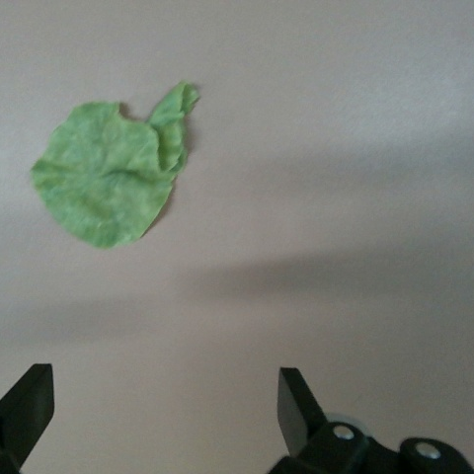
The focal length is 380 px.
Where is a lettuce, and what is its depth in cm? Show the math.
Position in the image: (109, 178)
Edge pixels: (65, 120), (174, 184)
Apparent span = sqrt((174 - 65)^2 + (184 - 120)^2) = 126 px
Physical span: about 9.9 cm
Depth = focal length * physical span / apparent span = 380 * 9.9 / 126 = 29.9 cm
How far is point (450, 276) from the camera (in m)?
0.304
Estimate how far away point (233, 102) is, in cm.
28.9
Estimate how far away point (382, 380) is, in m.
0.325
